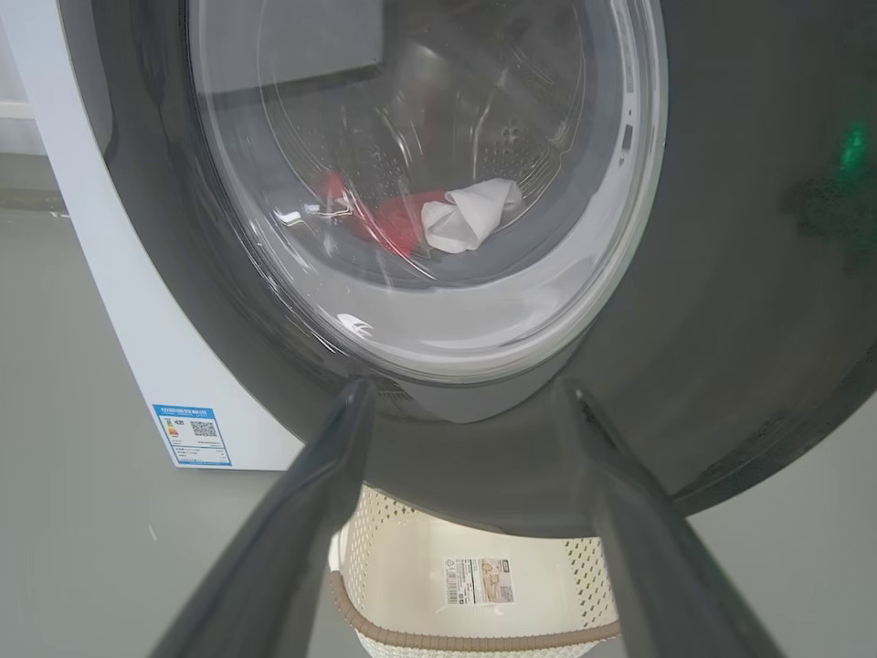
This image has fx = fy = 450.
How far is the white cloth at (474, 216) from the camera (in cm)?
49.0
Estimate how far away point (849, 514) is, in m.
0.695
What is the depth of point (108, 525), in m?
0.548
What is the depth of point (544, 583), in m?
0.555
